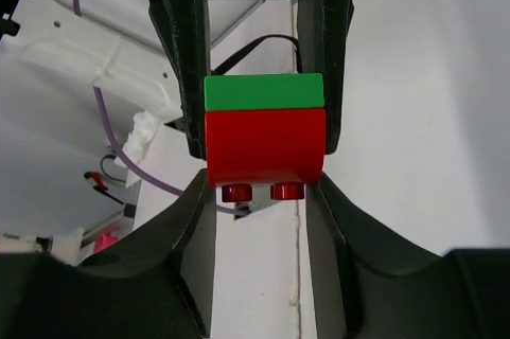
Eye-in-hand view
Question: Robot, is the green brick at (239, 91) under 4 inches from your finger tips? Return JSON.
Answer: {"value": true}

